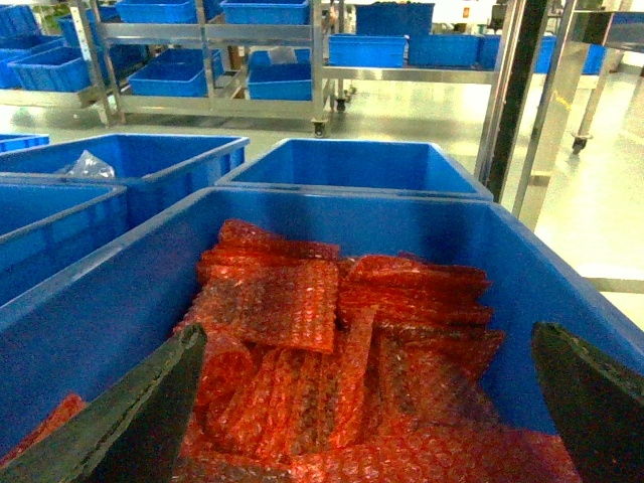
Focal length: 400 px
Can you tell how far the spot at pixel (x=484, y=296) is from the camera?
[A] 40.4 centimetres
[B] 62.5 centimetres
[A]
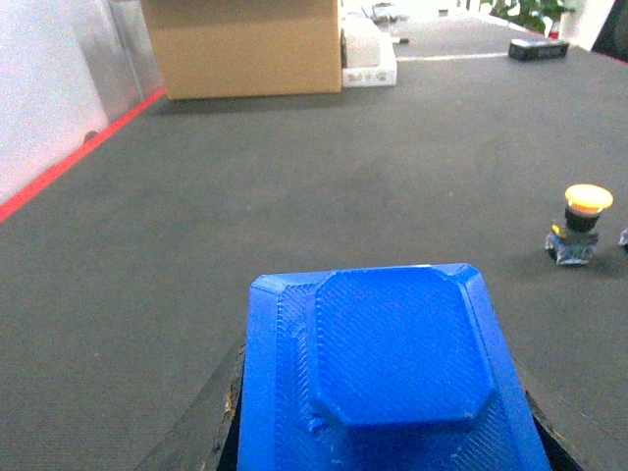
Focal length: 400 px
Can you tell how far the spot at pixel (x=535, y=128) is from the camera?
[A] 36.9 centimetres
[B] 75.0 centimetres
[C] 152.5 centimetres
[B]
